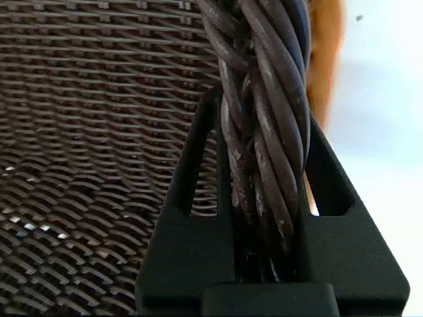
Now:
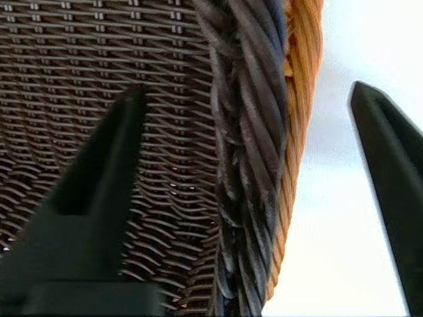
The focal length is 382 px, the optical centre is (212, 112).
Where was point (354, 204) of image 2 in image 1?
[395, 188]
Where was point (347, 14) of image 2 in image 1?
out of view
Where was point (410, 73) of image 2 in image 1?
out of view
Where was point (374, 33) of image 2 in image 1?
out of view
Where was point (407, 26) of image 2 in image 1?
out of view
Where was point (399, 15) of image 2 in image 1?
out of view
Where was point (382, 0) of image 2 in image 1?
out of view
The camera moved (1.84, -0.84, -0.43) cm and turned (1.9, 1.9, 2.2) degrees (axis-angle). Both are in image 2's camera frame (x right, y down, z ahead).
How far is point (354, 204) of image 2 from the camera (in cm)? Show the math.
In image 1: (395, 188)
Lens distortion: small
Corrected for the turn = (395, 188) rotated by (-1.9, -1.9, -2.2) degrees = (384, 193)
Disparity in x = 384 - 354 = 30 px
Pixels from centre = 384 - 212 = 172 px
Depth = (focal length * move right - pixels from centre * move ahead) / disparity = (382 * 1.84 - 172 * (-0.43)) / 30 = (702.88 - (-73.96)) / 30 = 776.84 / 30 = 25.9 cm
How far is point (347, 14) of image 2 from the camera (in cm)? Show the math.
In image 1: out of view, so can't triangulate
Depth by eye: about 22.2 cm
